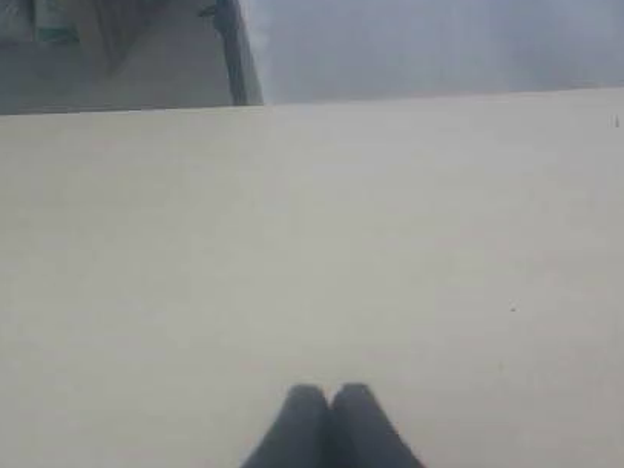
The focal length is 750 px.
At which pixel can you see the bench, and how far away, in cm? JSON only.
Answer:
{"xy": [154, 255], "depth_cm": 48.8}

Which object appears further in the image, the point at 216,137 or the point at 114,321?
the point at 216,137

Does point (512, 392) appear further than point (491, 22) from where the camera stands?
No

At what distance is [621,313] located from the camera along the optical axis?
40.8cm

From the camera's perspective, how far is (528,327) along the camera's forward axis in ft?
1.324

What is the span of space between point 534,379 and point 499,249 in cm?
11.8

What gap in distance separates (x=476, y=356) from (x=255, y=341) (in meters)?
0.118

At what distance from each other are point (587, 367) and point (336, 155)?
0.279 m

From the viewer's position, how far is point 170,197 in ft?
1.815

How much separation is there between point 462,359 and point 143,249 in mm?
224

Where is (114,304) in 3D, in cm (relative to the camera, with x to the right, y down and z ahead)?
(-11.6, 4.1, 44.6)

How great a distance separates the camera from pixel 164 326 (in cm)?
42.6

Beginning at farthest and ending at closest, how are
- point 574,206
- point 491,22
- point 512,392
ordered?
point 491,22 > point 574,206 > point 512,392

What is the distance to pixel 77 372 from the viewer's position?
1.305ft

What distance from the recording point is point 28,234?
1.704 feet

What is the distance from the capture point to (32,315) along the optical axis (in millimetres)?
443

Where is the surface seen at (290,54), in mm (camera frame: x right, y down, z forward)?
(-29, -245, 1039)

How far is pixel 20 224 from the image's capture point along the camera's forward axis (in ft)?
1.746
